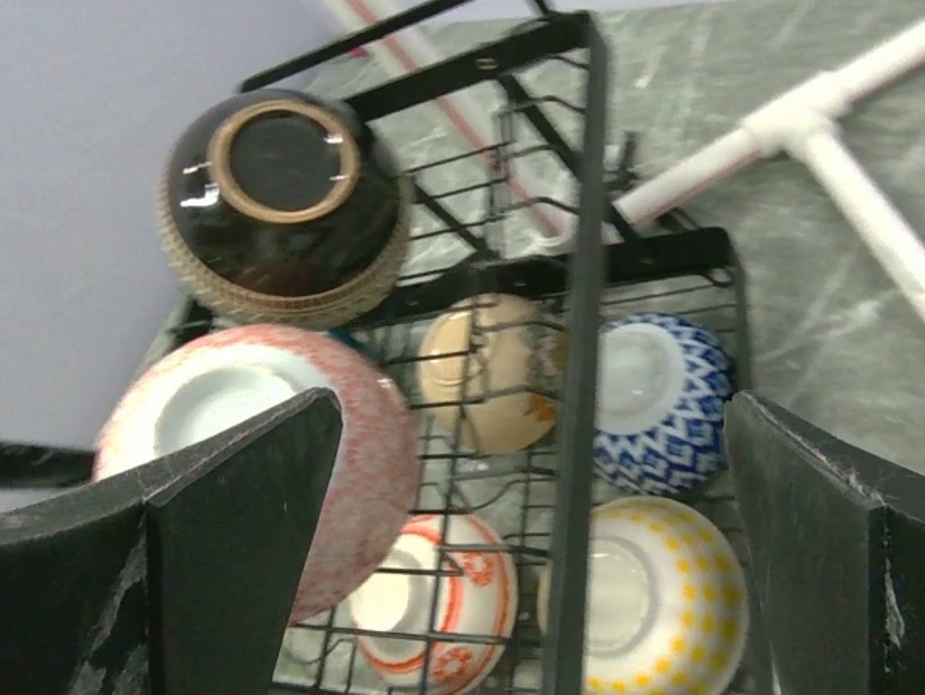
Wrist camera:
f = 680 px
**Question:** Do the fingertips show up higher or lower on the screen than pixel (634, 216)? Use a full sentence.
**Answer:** The fingertips are lower in the image.

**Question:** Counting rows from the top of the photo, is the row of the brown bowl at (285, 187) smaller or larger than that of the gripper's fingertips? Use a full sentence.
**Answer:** The row number is smaller for the brown bowl at (285, 187).

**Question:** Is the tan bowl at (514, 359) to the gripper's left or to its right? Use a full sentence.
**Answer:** For alignment with the tan bowl at (514, 359), the direction of travel is left.

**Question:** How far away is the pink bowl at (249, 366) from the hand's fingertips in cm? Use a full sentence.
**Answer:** The distance from the fingertips to the pink bowl at (249, 366) is 12.3 cm.

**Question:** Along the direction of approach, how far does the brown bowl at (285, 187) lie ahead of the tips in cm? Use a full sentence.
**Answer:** The remaining forward travel before the fingers are even with the brown bowl at (285, 187) is 12.5 cm.

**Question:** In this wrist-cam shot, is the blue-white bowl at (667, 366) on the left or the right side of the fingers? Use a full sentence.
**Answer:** The blue-white bowl at (667, 366) is positioned to the gripper's right.

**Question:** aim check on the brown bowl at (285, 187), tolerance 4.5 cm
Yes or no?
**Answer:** no

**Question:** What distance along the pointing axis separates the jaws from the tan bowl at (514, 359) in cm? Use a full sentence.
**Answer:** The approach-axis offset between the TCP and the tan bowl at (514, 359) is 17.7 cm.

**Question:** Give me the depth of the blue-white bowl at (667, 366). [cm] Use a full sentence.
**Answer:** The camera is separated from the blue-white bowl at (667, 366) by 38.0 cm.

